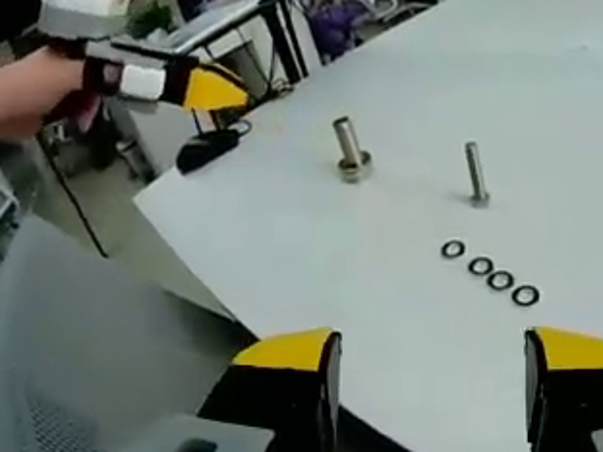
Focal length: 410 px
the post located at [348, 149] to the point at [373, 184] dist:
4.4 cm.
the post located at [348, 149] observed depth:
41.1 cm.
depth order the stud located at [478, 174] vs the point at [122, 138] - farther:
The point at [122, 138].
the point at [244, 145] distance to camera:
62.5 cm.
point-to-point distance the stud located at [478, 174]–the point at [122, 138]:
329.9 cm.
